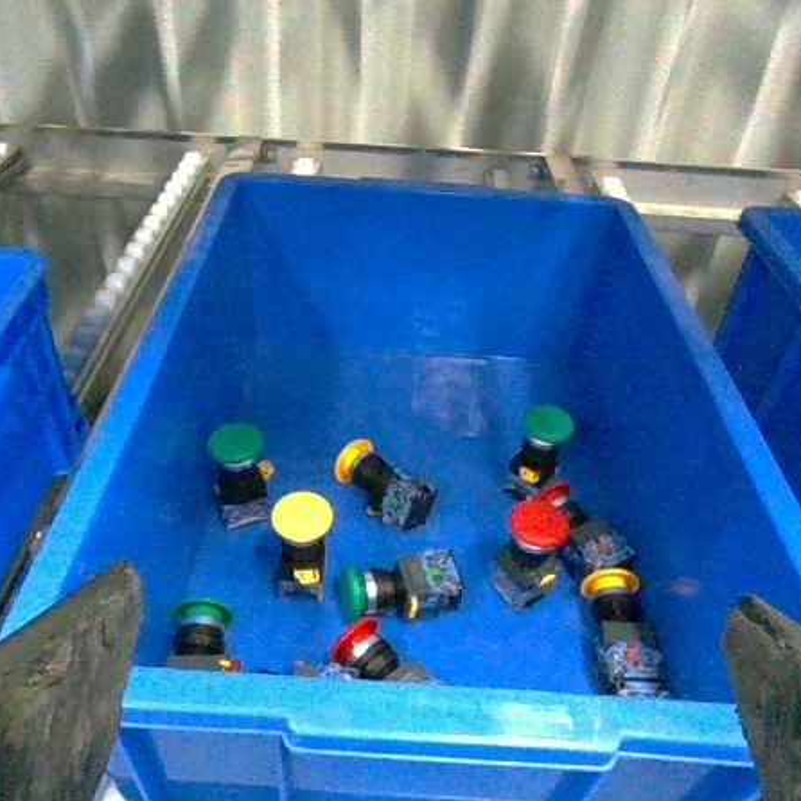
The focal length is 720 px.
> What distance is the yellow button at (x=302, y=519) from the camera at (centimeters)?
46.5
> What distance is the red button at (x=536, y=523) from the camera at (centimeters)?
47.0
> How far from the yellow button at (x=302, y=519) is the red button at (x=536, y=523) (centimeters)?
15.2
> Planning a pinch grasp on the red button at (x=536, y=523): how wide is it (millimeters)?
41
